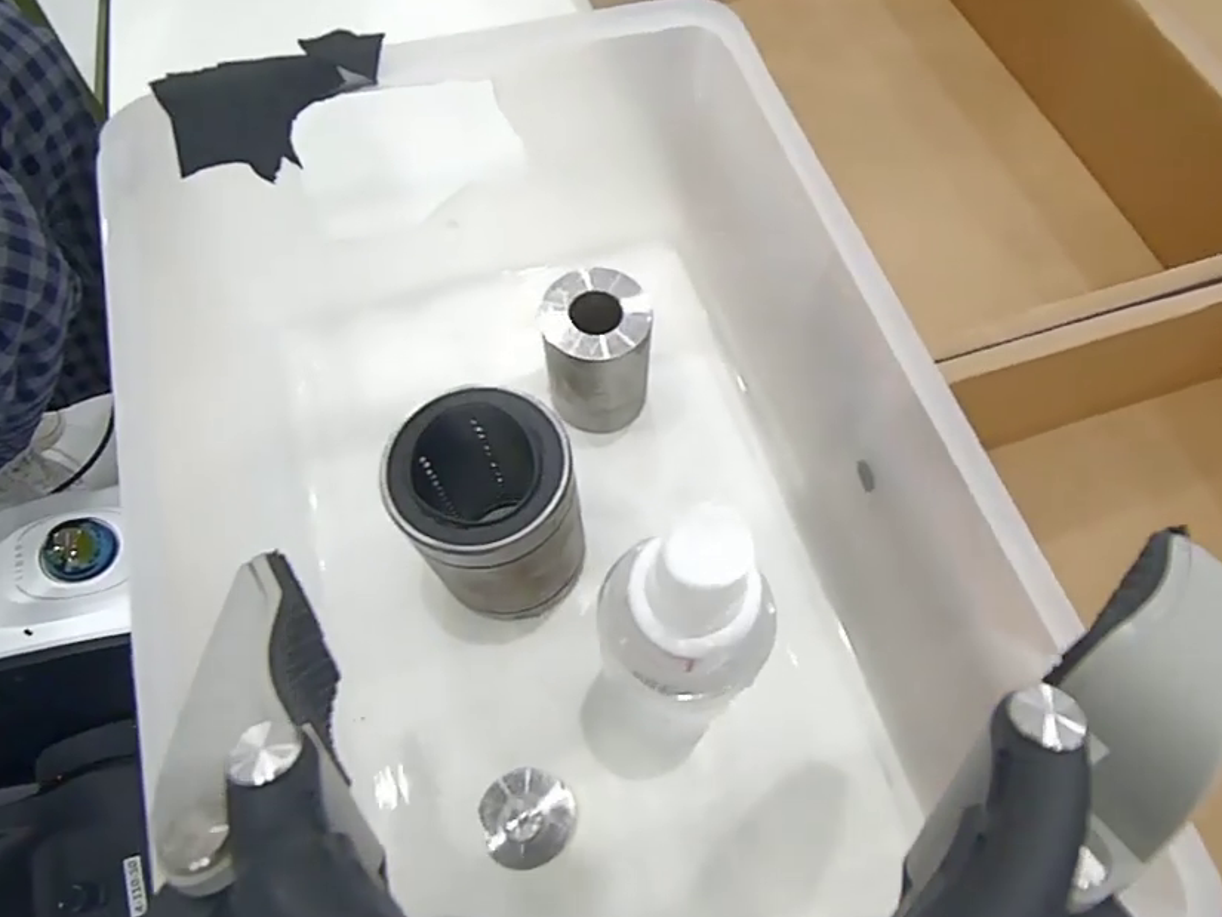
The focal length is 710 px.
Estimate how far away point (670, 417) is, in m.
0.279
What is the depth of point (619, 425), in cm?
26.0
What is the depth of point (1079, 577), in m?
0.263
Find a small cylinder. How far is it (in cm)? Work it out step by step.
Pixel: (596, 316)
Endpoints: (588, 269), (612, 430)
Size in pixels = sqrt((612 - 588)^2 + (430 - 269)^2) = 163 px
Physical size ≈ 5.5 cm
Depth = focal length * physical size / size in pixels = 710 * 5.5 / 163 = 24.0 cm
